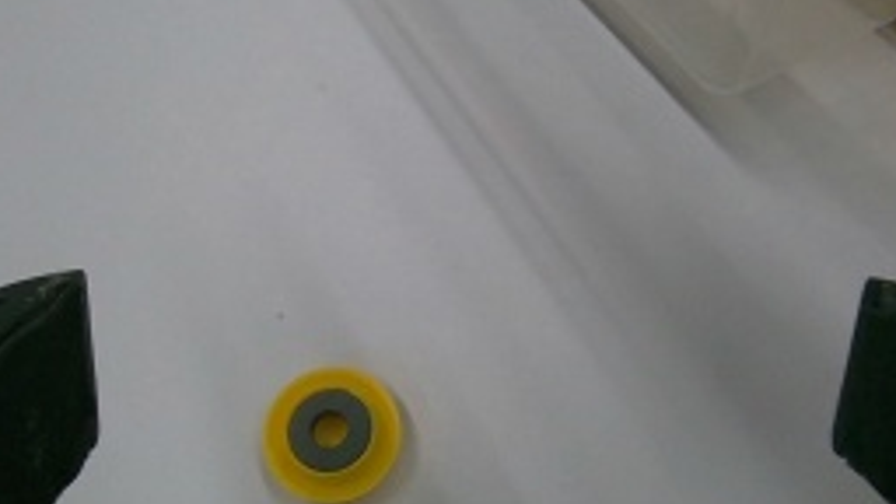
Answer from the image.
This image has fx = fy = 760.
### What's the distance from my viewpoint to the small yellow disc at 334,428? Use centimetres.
Roughly 16.7 centimetres

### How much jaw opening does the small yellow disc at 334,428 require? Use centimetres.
Roughly 3.0 centimetres

